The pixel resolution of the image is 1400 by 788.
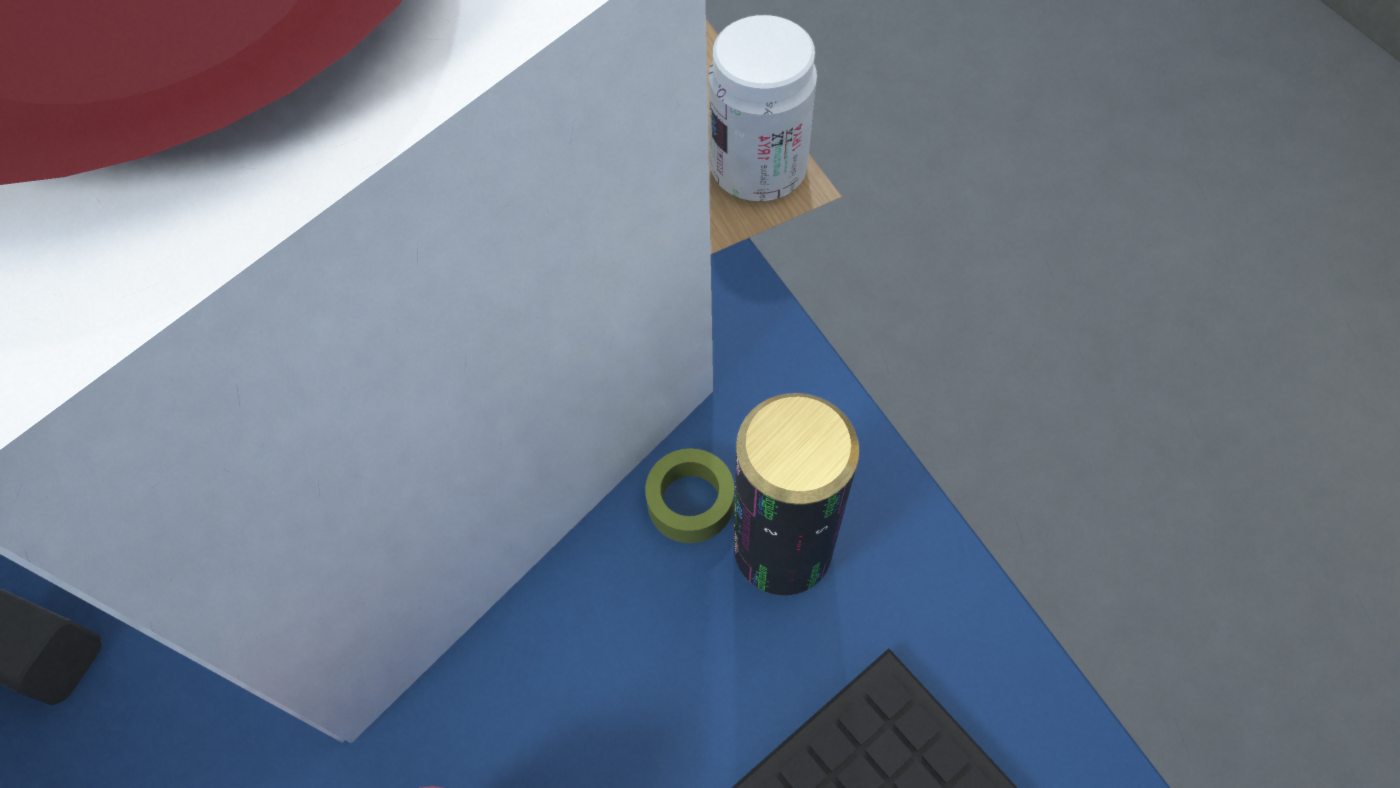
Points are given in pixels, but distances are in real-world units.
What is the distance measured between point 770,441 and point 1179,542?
1100 millimetres

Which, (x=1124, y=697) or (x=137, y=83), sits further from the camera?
(x=1124, y=697)

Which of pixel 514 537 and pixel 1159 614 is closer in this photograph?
pixel 514 537

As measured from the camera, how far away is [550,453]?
0.48m

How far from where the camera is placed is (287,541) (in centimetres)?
36.1

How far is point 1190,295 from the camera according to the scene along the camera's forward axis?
1.53m

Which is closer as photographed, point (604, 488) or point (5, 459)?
point (5, 459)

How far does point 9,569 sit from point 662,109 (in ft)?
1.49

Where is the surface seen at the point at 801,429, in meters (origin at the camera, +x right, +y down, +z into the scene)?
(0.044, 0.015, 0.441)

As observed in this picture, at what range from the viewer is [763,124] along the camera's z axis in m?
0.60

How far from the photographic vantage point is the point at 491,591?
531 millimetres

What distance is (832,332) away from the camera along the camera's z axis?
1511 millimetres

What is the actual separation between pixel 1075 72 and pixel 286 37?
1702mm

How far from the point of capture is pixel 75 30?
309 millimetres

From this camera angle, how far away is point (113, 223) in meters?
0.28

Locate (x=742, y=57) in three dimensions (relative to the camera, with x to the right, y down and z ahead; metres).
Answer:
(0.025, -0.194, 0.590)

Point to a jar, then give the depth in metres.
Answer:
(761, 107), 0.594 metres

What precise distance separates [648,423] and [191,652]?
0.26m
